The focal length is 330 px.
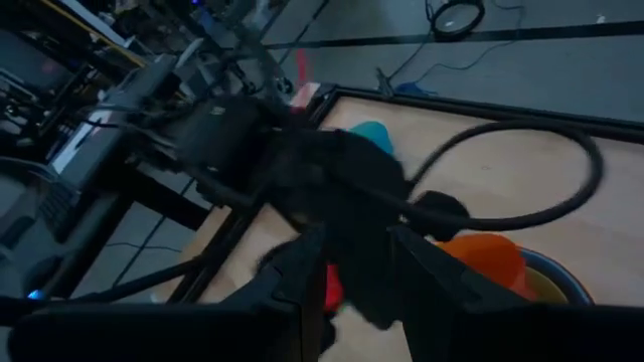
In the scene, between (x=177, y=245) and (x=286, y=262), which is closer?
(x=286, y=262)

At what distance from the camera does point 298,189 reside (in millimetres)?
194

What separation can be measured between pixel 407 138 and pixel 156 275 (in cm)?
59.8

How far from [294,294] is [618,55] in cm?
167.9

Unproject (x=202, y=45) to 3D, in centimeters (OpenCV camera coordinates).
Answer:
(-85.3, -95.9, 228.5)

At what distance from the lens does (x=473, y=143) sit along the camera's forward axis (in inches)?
21.98

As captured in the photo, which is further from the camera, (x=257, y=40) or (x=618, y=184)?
(x=257, y=40)

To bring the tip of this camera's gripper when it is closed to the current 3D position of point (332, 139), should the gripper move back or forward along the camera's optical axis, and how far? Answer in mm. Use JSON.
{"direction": "forward", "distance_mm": 89}

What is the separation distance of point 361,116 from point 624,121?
0.464 meters

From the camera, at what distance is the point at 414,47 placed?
80.64 inches

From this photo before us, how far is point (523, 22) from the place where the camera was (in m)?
1.582

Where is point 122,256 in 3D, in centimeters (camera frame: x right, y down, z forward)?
(-160.0, 58.9, 257.3)

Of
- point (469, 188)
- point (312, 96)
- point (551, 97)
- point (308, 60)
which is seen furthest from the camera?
point (308, 60)

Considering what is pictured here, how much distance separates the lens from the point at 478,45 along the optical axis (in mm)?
1696

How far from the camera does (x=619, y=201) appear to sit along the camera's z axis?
398mm

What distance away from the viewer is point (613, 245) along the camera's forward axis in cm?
38.0

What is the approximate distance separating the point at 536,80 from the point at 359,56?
50.01 inches

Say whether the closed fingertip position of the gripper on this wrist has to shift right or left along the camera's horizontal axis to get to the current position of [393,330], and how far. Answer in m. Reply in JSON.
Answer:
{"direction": "right", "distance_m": 0.090}

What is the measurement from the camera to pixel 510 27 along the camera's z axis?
5.342 feet

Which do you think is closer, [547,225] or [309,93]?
[547,225]

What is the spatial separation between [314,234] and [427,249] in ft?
0.103

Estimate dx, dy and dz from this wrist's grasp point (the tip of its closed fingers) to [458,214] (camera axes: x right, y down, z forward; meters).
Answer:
(0.099, 0.008, 0.159)

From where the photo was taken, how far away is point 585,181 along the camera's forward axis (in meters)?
0.429

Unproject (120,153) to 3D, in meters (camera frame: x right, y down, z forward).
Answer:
(-0.559, -0.080, 0.891)

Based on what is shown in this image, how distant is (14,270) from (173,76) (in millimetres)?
713

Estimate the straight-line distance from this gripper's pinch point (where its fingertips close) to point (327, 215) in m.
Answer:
0.089

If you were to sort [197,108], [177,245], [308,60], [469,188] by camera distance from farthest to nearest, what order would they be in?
[308,60] → [177,245] → [469,188] → [197,108]
